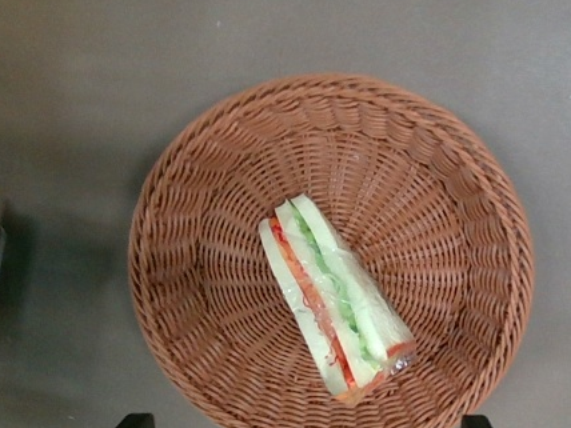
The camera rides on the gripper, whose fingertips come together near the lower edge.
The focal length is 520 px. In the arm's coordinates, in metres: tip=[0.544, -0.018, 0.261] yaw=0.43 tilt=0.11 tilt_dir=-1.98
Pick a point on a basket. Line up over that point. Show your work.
Basket: at (214, 196)
Where the gripper would land: (354, 266)
Gap right in the image ≈ -0.113 m
Gap up in the image ≈ 0.041 m
Image right, in the arm's axes = (cos(yaw), sin(yaw)) = (cos(0.43), sin(0.43)) = (0.909, 0.417)
Image up, in the arm's axes = (-sin(yaw), cos(yaw)) = (-0.417, 0.909)
Move = gap right × image right + gap up × image up = -0.113 × (0.909, 0.417) + 0.041 × (-0.417, 0.909) = (-0.120, -0.010) m
Target = tip + move = (0.544, -0.018) + (-0.120, -0.010) = (0.424, -0.028) m
Length of the move = √((-0.120)² + (-0.010)²) = 0.120 m
Lined up before the move (within 0.02 m)? 0.120 ≥ 0.02, so no
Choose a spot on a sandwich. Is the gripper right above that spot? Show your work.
Sandwich: at (334, 316)
Where the gripper would land: (354, 266)
Gap right in the image ≈ -0.011 m
Gap up in the image ≈ -0.025 m
Image right, in the arm's axes = (cos(yaw), sin(yaw)) = (cos(0.43), sin(0.43)) = (0.909, 0.417)
Image up, in the arm's axes = (-sin(yaw), cos(yaw)) = (-0.417, 0.909)
Move = gap right × image right + gap up × image up = -0.011 × (0.909, 0.417) + (-0.025) × (-0.417, 0.909) = (0.000, -0.027) m
Target = tip + move = (0.544, -0.018) + (0.000, -0.027) = (0.544, -0.045) m
Length of the move = √(0.000² + (-0.027)²) = 0.027 m
Lined up (within 0.02 m)? 0.027 ≥ 0.02, so no
